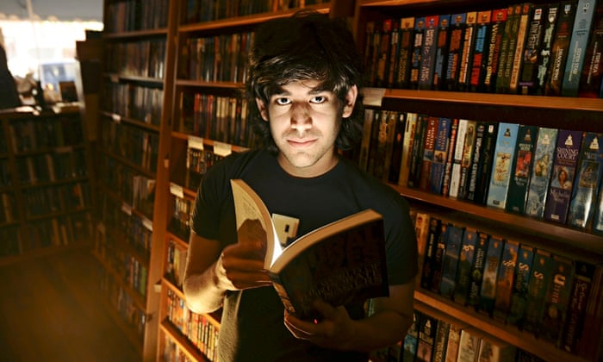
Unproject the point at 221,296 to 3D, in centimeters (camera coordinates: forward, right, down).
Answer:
(102, -21, 30)

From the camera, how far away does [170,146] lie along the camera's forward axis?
207 cm

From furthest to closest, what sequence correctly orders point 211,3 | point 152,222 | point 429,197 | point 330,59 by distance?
point 152,222, point 211,3, point 429,197, point 330,59

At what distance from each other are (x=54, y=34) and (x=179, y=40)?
2540mm

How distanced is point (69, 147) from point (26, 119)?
0.37 meters

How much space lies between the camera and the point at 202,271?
3.60 ft

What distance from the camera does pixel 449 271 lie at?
1.09 metres

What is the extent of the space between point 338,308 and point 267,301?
0.27 meters

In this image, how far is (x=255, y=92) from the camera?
1.00 metres

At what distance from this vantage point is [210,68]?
5.95 feet

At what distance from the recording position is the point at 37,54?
363 cm

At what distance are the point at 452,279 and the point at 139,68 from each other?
2205 millimetres

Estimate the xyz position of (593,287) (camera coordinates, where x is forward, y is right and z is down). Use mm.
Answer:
(839, 616, 225)

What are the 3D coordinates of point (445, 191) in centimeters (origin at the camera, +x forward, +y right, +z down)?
(107, 39, 3)

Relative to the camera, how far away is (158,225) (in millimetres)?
2148

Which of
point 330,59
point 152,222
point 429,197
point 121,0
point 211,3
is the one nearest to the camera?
point 330,59

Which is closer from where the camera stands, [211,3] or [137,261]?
[211,3]

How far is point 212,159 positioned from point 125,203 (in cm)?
112

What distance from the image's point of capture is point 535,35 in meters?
0.90

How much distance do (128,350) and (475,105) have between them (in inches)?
93.2

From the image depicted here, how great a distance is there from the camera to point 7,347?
2.31m

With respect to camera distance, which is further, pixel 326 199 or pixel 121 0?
pixel 121 0

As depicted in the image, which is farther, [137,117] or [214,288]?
[137,117]
